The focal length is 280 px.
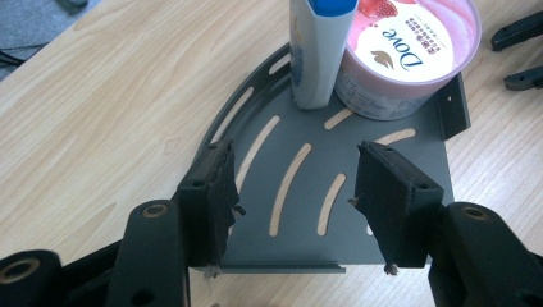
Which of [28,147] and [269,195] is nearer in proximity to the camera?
[269,195]

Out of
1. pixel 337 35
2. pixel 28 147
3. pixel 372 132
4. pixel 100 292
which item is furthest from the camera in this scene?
pixel 28 147

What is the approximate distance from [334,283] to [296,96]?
0.524 feet

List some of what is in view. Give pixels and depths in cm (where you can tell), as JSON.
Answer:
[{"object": "tray", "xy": [413, 156]}, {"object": "tub", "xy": [410, 51], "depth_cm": 19.0}, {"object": "bottle", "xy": [316, 58], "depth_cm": 16.3}]

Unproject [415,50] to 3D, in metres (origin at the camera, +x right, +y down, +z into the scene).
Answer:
(0.099, -0.071, 0.190)

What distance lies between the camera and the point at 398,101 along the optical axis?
21.0 centimetres

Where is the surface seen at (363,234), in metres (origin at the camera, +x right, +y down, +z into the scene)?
(0.076, 0.067, 0.230)

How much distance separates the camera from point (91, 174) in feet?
0.86

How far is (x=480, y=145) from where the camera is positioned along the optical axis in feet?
0.79

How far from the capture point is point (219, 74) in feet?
0.91

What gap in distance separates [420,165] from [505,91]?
0.11 m

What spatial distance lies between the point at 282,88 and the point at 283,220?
0.12 meters

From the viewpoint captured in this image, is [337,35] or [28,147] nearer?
[337,35]

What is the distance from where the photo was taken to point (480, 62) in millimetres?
261

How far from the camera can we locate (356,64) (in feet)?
0.64

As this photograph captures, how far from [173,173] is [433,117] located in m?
0.24

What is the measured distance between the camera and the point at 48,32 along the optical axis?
109.5cm

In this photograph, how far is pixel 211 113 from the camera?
0.27 metres
